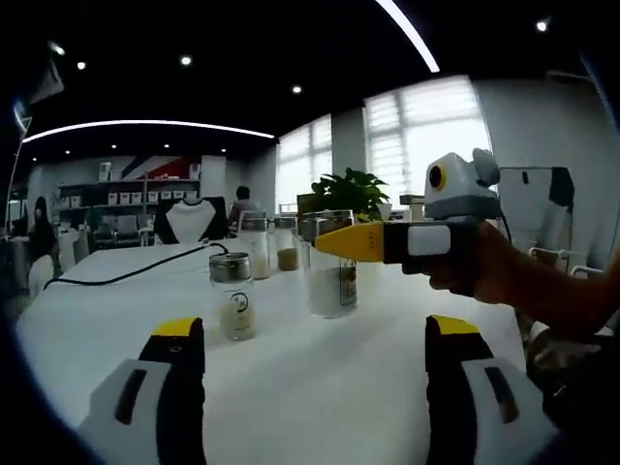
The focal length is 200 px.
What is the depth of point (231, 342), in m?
0.174
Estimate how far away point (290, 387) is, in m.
0.120
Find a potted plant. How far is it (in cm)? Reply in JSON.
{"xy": [356, 193], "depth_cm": 94.4}
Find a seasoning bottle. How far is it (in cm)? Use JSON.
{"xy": [229, 268], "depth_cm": 17.8}
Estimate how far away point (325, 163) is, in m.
3.340
